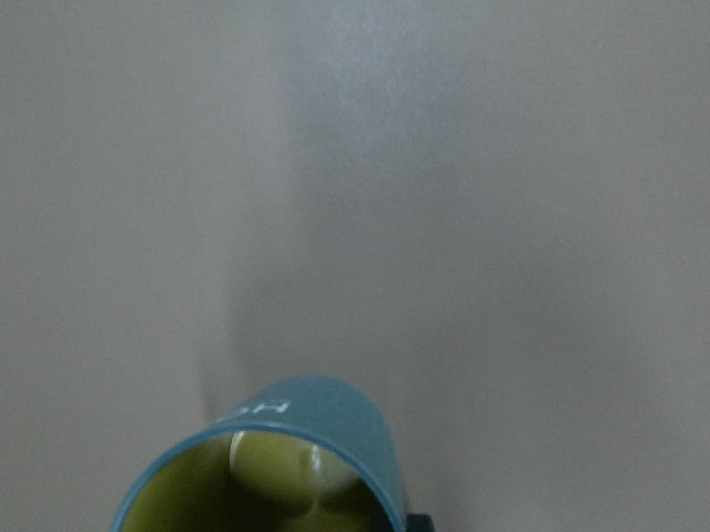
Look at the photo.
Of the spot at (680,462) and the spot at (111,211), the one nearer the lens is the spot at (680,462).
